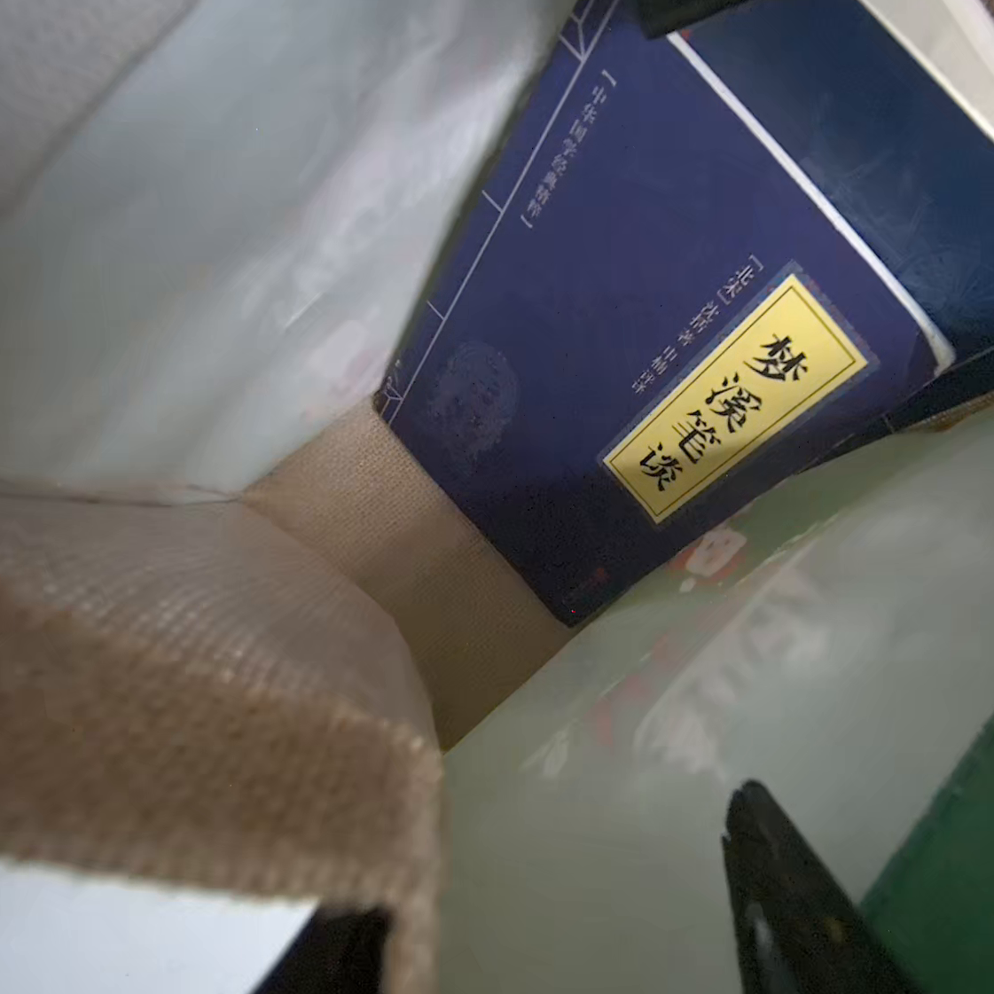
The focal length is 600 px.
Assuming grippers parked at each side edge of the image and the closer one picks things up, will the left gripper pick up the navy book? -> no
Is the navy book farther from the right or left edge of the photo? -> left
